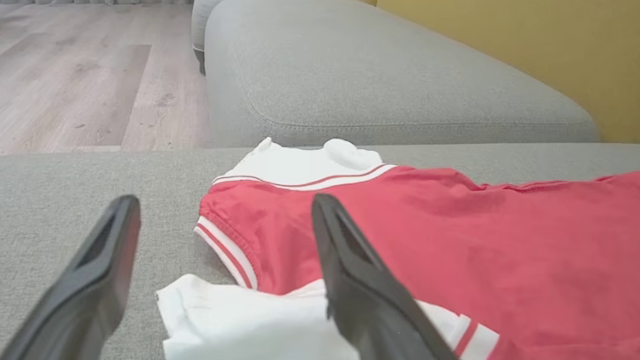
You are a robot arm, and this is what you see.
depth order the spot at (145, 157) vs the spot at (428, 239) - farther = The spot at (145, 157).
foreground pick, the spot at (167, 186) vs the spot at (454, 11) = The spot at (167, 186).
the spot at (167, 186)–the spot at (145, 157) distance = 7.4 centimetres.
